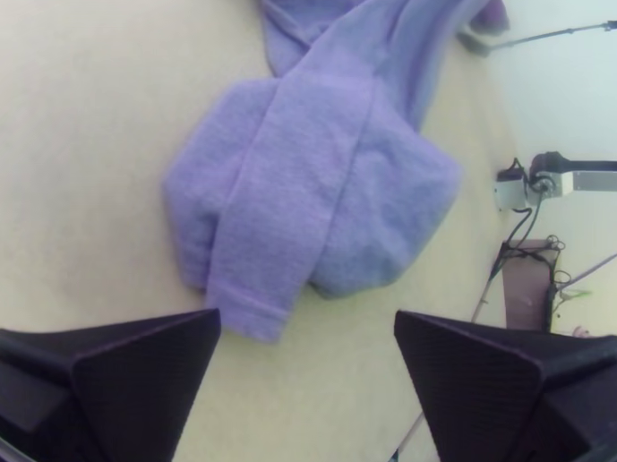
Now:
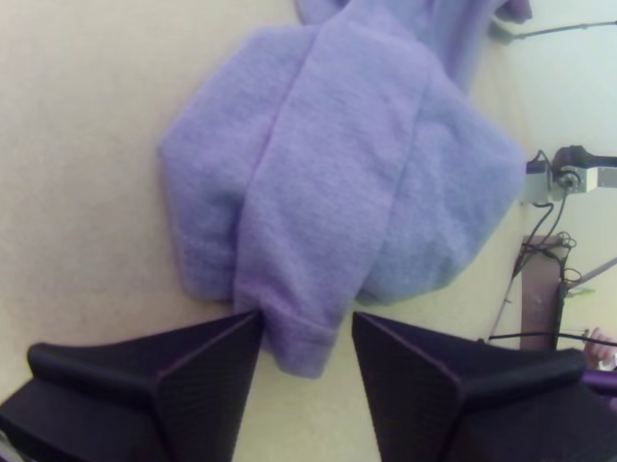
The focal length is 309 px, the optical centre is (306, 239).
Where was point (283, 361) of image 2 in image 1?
[251, 332]
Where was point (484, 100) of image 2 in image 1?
[456, 115]
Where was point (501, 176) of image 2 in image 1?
[435, 191]
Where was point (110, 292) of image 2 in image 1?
[130, 282]
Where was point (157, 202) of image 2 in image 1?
[162, 220]
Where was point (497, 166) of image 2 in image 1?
[429, 182]
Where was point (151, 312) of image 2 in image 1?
[159, 296]
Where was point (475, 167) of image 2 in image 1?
[408, 185]
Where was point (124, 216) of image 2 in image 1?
[140, 229]
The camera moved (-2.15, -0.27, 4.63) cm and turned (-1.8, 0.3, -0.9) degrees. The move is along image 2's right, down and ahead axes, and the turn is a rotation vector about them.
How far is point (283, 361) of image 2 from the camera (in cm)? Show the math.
In image 1: (251, 332)
Lens distortion: too large to triangulate
Depth ≈ 11.0 cm
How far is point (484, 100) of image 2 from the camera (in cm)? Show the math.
In image 1: (456, 115)
Lens distortion: too large to triangulate
Depth ≈ 33.9 cm
